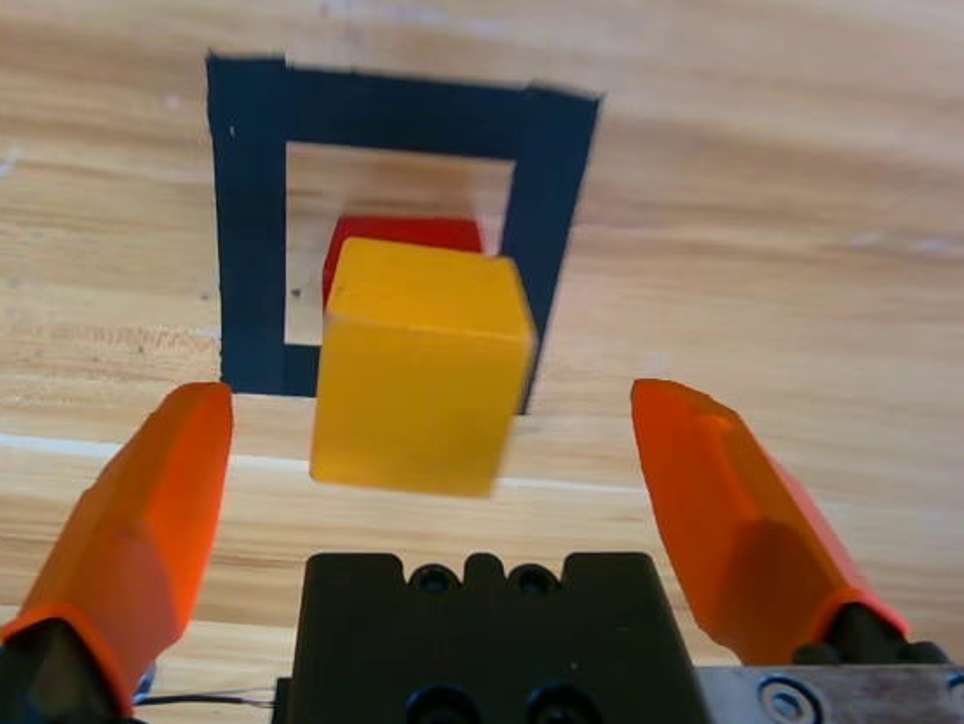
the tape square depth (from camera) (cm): 20
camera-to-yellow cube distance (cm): 13
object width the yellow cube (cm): 4
